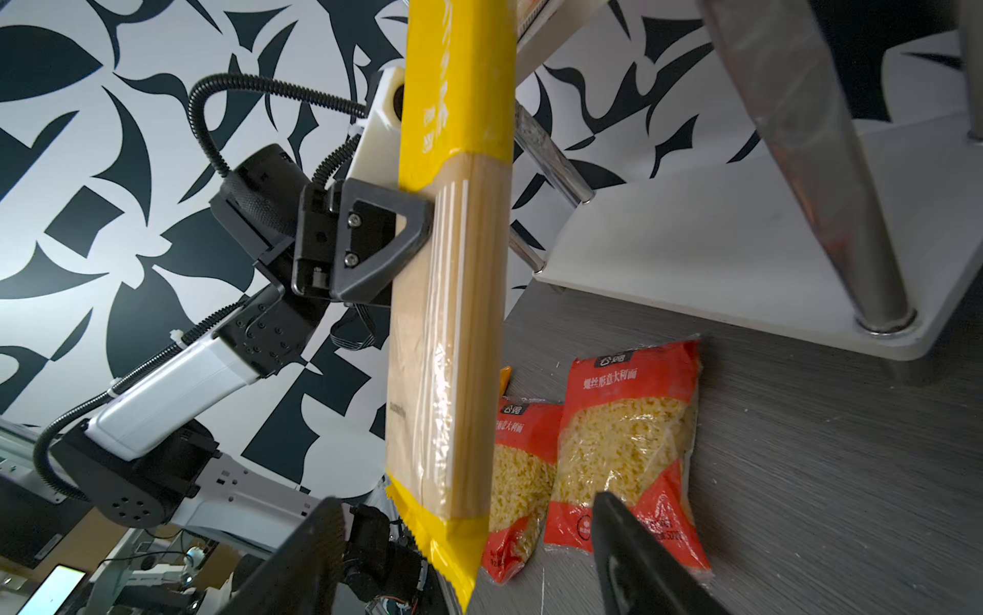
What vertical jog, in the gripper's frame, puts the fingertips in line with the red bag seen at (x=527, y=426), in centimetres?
down: 27 centimetres

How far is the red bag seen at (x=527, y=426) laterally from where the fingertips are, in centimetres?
right: 9 centimetres

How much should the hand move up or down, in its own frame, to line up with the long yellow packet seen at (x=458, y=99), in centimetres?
up: 10 centimetres

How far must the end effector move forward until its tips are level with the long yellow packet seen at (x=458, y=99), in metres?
about 0.09 metres

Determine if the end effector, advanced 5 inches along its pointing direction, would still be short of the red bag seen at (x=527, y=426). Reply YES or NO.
YES

